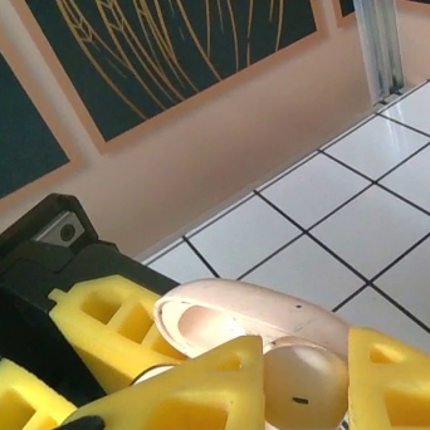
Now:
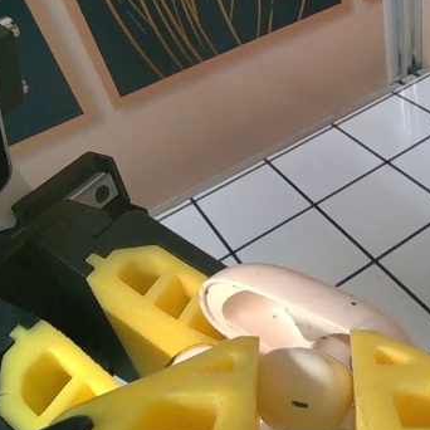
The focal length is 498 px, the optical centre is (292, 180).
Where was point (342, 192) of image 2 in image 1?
[332, 217]
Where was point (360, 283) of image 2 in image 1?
[355, 306]
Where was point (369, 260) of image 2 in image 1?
[363, 283]
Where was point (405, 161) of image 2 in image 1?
[392, 180]
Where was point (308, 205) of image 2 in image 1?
[299, 232]
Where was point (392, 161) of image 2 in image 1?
[380, 181]
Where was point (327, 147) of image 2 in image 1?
[315, 173]
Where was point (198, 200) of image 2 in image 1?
[190, 237]
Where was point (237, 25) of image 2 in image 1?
[215, 62]
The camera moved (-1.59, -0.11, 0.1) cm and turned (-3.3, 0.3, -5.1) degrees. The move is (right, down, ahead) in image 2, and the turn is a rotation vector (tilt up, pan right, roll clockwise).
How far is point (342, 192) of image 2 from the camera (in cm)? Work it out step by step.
Match in image 1: (332, 217)
Lens distortion: small
With the camera's turn undone = (332, 217) rotated by (3.3, -0.3, 5.1) degrees = (327, 192)
Disparity in x = 327 - 342 = -15 px
Pixels from centre = 327 - 292 = 35 px
Depth = (focal length · move right - pixels from centre · move ahead) / disparity = (498 · (-1.59) - 35 · 0.1) / (-15) = (-791.82 - 3.5) / (-15) = -795.32 / (-15) = 53.0 cm
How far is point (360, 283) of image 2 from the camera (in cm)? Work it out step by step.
Match in image 1: (355, 306)
Lens distortion: small
With the camera's turn undone = (355, 306) rotated by (3.3, -0.3, 5.1) degrees = (342, 281)
Disparity in x = 342 - 360 = -18 px
Pixels from centre = 342 - 292 = 50 px
Depth = (focal length · move right - pixels from centre · move ahead) / disparity = (498 · (-1.59) - 50 · 0.1) / (-18) = (-791.82 - 5) / (-18) = -796.82 / (-18) = 44.3 cm
